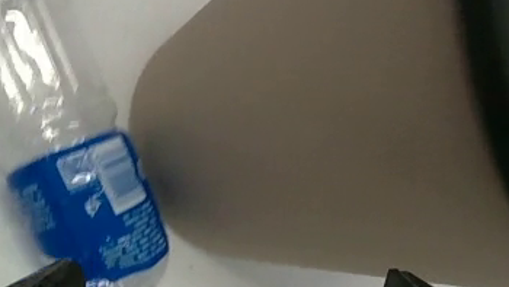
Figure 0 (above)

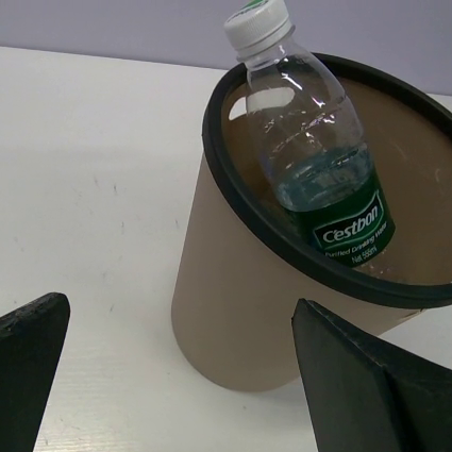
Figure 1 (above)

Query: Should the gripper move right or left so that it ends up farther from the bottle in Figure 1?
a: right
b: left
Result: b
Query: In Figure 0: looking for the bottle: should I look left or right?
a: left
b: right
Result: a
